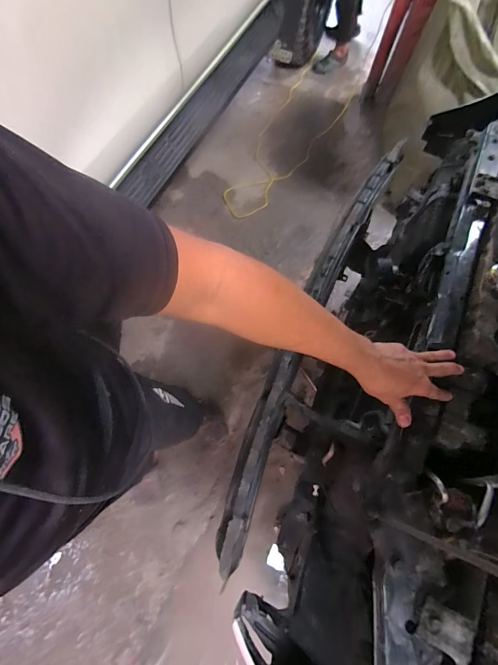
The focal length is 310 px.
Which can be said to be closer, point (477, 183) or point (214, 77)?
point (477, 183)

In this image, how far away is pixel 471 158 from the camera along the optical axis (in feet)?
2.26

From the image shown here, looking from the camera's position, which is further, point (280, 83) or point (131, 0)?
point (280, 83)

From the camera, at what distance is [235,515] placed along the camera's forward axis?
64.0 cm

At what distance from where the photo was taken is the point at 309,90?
6.780ft

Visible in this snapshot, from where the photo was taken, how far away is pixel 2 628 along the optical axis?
1.06 meters

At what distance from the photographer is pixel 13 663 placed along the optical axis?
3.386ft

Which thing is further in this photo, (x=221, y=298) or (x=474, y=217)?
(x=474, y=217)

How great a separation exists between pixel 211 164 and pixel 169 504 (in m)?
1.79

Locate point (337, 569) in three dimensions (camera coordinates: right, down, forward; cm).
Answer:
(16.0, 42.7, 56.4)

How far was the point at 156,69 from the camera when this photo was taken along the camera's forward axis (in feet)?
3.21

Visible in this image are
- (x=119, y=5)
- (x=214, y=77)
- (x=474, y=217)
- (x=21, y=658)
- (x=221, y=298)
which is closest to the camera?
(x=221, y=298)

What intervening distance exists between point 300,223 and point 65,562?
178.9cm

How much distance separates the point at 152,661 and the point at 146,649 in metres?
0.04

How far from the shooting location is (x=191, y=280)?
27.3 cm

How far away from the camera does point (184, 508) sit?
1.18 metres

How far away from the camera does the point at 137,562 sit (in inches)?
44.35

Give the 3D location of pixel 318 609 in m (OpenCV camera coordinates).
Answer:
(0.121, 0.485, 0.547)

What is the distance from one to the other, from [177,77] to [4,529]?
1.32m

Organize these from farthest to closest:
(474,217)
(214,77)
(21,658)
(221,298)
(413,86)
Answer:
(413,86), (214,77), (21,658), (474,217), (221,298)

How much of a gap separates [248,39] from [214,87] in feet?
1.12

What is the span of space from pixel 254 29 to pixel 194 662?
102.77 inches

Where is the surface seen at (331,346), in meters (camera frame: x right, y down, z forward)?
(0.098, 0.016, 0.371)
